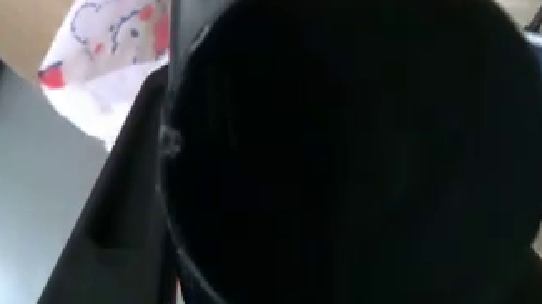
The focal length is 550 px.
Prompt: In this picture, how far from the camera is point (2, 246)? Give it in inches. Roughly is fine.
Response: Point (2, 246) sits about 68 inches away.

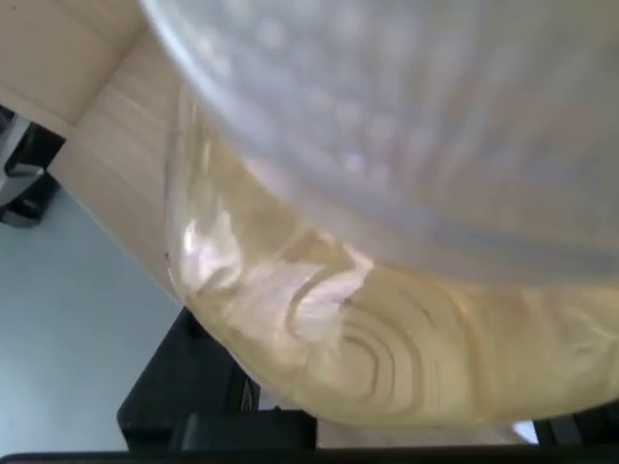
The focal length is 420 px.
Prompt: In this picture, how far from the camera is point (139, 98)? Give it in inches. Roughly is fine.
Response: Point (139, 98) sits about 20 inches away.

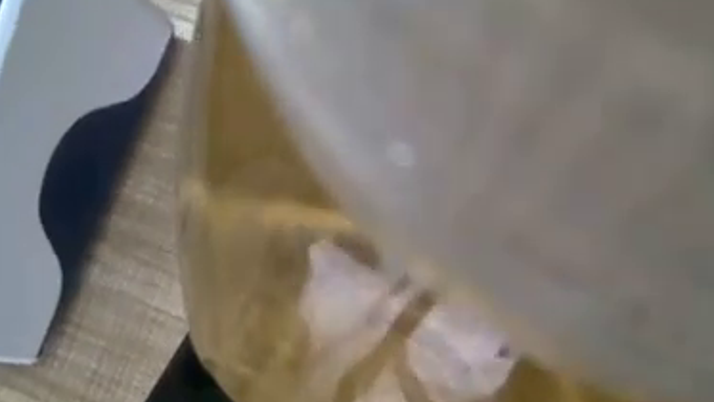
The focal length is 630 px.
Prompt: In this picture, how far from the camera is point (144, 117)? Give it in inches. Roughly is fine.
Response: Point (144, 117) sits about 8 inches away.

